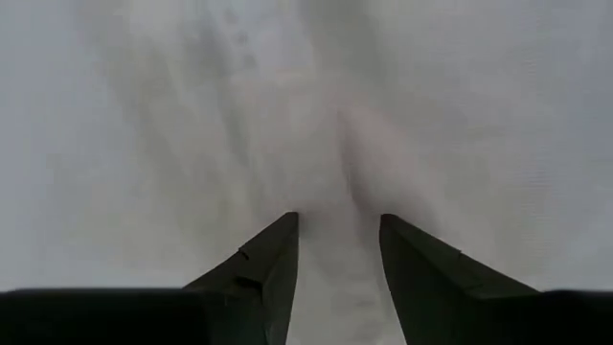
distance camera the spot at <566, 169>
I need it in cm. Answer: 11.8 cm
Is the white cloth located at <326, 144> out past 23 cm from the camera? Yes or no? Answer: No
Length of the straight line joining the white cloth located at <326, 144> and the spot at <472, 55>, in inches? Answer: 2.4 in
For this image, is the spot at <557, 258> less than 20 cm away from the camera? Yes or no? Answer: Yes
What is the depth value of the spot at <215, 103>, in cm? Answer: 11.6 cm
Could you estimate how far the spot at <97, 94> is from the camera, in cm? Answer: 11.6 cm
